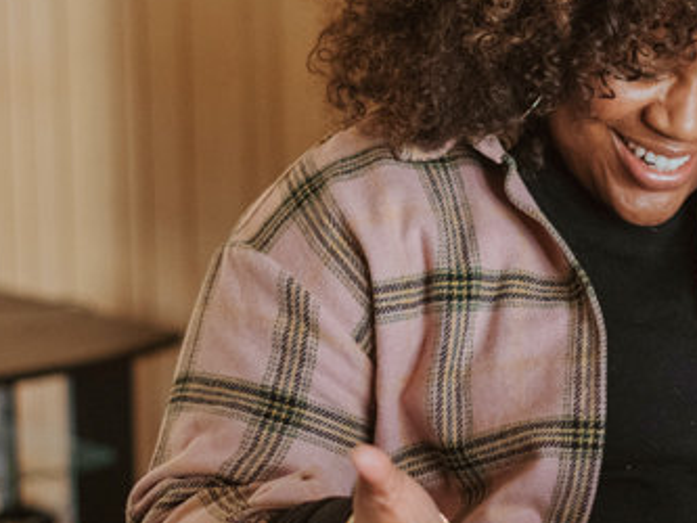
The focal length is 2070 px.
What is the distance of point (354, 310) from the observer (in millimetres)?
1527

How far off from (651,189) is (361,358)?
253 millimetres

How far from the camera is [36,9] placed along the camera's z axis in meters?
2.98

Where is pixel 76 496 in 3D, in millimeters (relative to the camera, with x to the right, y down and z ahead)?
(-369, 321, 2855)

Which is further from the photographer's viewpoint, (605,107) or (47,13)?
(47,13)

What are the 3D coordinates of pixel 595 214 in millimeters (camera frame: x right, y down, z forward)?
(192, -37, 1608)

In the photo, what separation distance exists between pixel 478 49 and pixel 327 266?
0.19 m

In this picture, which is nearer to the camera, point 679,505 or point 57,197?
point 679,505

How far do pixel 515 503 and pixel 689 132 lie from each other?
0.30 meters

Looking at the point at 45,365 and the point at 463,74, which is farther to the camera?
the point at 45,365

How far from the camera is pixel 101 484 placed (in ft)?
9.30

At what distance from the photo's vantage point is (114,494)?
2.83 meters

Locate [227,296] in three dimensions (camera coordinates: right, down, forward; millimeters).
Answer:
(-88, 25, 1528)

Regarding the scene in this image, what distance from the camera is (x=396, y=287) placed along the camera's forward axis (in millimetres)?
1532

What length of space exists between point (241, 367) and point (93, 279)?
1.51 m

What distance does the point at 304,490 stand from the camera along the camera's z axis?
4.76ft

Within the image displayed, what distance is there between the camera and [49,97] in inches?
118

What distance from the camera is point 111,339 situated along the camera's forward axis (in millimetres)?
2758

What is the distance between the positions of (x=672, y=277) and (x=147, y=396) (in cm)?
148

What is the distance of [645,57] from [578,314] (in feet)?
0.65

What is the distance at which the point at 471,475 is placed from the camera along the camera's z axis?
5.09 ft
